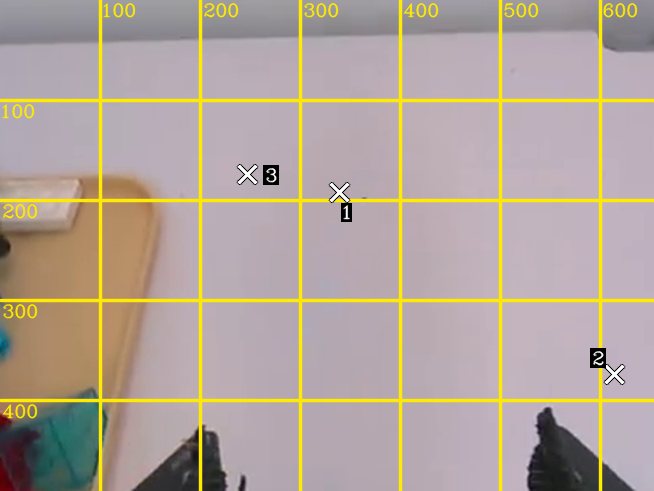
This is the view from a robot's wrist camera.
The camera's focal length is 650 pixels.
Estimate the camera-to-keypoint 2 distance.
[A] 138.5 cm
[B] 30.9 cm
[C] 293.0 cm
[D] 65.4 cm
[B] 30.9 cm
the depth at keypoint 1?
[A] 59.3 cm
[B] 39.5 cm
[B] 39.5 cm
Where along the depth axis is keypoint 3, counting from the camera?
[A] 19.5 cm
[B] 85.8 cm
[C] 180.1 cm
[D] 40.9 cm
[D] 40.9 cm
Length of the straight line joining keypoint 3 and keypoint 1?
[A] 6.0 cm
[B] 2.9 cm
[A] 6.0 cm
